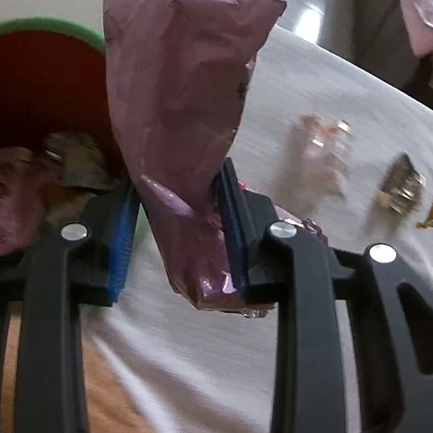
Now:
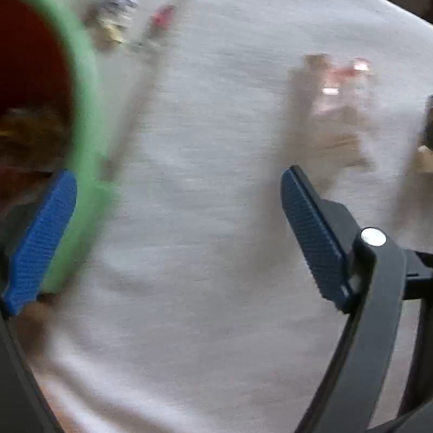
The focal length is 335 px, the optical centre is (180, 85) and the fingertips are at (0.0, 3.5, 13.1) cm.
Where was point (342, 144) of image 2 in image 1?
[324, 181]
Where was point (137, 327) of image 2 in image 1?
[171, 301]
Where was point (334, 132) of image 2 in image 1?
[319, 172]
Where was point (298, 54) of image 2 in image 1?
[296, 114]
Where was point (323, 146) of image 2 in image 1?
[311, 181]
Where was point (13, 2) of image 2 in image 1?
[71, 41]
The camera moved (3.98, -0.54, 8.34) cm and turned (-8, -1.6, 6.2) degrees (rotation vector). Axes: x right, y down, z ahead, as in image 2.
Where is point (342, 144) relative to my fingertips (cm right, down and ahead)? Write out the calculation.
In image 1: (324, 181)
Lens distortion: too large to triangulate
Estimated depth ≈ 18.8 cm
Right of the camera ≈ 10.1 cm
Down from the camera ≈ 3.7 cm
From the fingertips = (right, down, depth) − fingertips = (10.1, 3.7, 18.8) − (0.0, 3.5, 13.1) = (10.1, 0.2, 5.7) cm
Between the fingers? no
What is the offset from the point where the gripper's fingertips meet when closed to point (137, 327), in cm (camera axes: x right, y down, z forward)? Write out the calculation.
In image 1: (171, 301)
Lens distortion: too large to triangulate
Estimated depth ≈ 15.0 cm
Right of the camera ≈ -2.4 cm
Down from the camera ≈ 13.6 cm
From the fingertips = (right, down, depth) − fingertips = (-2.4, 13.6, 15.0) − (0.0, 3.5, 13.1) = (-2.4, 10.1, 1.9) cm
Between the fingers? no
